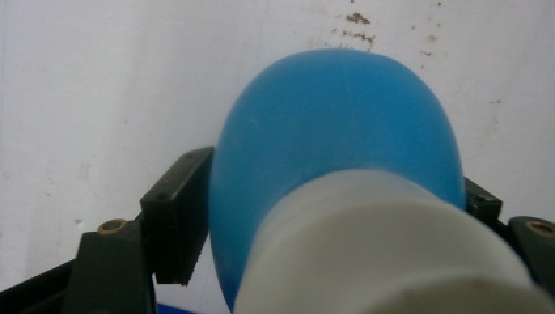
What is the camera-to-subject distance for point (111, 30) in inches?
7.77

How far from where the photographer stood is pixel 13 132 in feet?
0.70

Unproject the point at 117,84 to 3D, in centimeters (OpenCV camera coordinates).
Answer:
(-11.7, -5.3, 20.5)

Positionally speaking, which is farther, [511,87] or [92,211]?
[92,211]

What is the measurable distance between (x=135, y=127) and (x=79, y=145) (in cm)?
4.7

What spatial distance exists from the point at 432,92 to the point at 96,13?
0.24 meters

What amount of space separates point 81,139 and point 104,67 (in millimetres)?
58

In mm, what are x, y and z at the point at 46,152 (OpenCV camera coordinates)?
(-178, -4, 217)

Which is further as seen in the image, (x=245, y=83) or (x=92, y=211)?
(x=92, y=211)

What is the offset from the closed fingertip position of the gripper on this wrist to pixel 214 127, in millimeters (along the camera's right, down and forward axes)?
(-57, -24, 100)

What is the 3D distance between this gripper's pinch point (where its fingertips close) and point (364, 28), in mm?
133

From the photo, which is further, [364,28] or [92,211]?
[92,211]

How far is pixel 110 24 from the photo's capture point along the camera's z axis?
0.20 meters

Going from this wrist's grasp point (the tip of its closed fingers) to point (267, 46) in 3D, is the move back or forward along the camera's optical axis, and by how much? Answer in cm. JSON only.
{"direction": "forward", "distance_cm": 8.7}

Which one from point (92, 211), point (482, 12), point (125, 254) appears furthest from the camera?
point (92, 211)

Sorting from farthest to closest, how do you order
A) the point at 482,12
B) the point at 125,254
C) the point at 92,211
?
the point at 92,211, the point at 482,12, the point at 125,254

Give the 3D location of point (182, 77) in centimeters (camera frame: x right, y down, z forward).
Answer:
(-6.8, -5.7, 20.4)

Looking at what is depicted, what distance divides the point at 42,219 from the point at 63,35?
145 millimetres

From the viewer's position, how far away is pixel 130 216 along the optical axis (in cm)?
22.7

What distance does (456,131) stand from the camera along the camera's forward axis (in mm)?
210

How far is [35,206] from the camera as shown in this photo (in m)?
0.23

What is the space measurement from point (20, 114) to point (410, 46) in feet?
0.95

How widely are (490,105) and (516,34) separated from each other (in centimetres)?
4.9

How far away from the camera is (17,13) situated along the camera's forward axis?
19.6 cm

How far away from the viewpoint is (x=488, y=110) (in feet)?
0.68

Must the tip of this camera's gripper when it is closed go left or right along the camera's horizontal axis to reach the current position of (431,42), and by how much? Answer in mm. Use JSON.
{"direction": "right", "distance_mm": 97}

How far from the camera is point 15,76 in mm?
205
